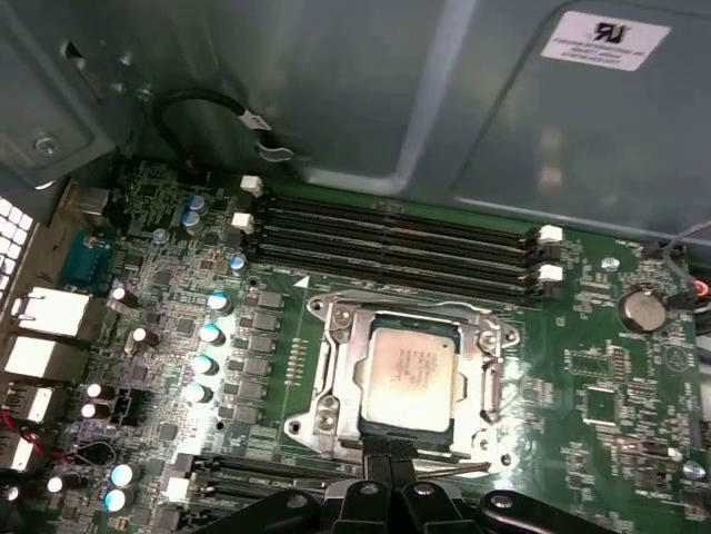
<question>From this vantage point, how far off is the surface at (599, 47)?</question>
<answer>The surface at (599, 47) sits about 13.1 cm away.</answer>
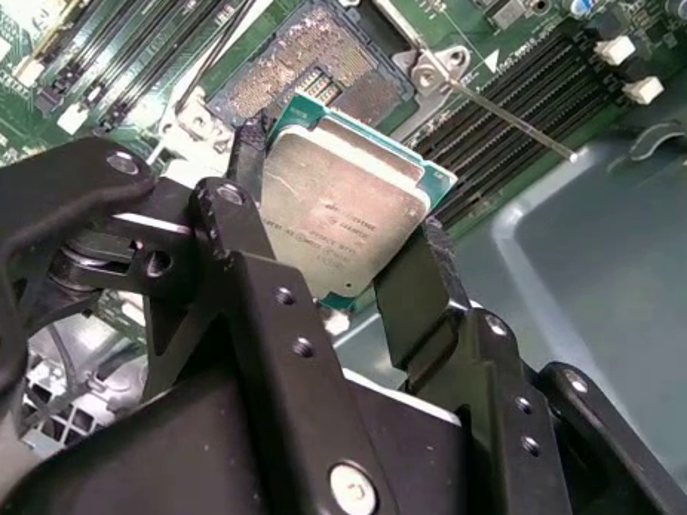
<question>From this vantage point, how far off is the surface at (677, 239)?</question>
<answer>The surface at (677, 239) sits about 19.2 cm away.</answer>
